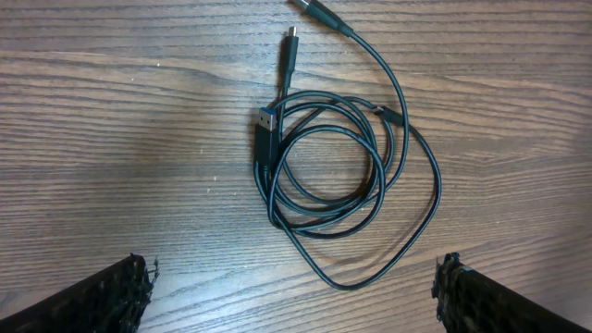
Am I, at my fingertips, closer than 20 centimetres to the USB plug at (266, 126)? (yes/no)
Yes
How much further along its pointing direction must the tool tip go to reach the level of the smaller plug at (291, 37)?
Roughly 0.159 metres
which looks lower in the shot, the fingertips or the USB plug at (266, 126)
The fingertips
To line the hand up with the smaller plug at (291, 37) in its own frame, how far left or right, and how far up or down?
0.003 metres to the left, 0.061 metres up
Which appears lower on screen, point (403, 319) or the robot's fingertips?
Point (403, 319)
